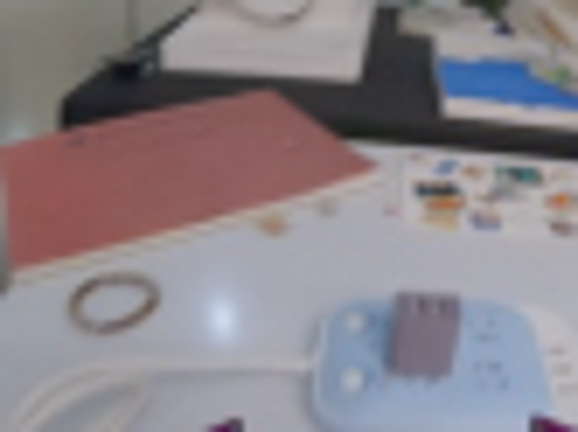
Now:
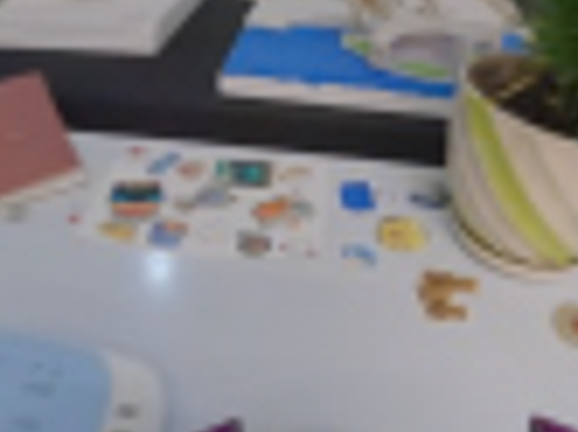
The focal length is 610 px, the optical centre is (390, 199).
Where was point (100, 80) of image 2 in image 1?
[321, 101]
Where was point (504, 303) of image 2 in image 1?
out of view
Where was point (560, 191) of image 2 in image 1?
out of view
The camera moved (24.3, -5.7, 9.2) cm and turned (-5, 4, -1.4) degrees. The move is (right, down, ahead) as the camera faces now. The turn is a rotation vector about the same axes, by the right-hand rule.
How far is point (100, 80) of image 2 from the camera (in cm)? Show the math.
In image 1: (321, 101)
Lens distortion: too large to triangulate
Depth ≈ 76.7 cm
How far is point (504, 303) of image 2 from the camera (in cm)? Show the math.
In image 1: out of view, so can't triangulate
Depth ≈ 49.9 cm
